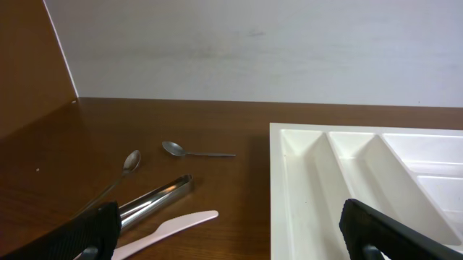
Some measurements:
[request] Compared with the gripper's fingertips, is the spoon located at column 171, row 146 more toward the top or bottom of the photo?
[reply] top
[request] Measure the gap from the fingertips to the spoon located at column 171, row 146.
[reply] approx. 344 millimeters
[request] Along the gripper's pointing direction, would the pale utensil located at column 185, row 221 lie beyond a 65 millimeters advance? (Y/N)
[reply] Y
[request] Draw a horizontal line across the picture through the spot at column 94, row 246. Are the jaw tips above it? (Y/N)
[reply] Y
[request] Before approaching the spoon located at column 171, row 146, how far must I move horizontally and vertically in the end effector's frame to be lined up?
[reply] left by 110 millimeters; down by 140 millimeters
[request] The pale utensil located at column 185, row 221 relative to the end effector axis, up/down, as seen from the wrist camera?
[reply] down by 161 millimeters
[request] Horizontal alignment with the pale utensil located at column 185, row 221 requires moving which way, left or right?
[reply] left
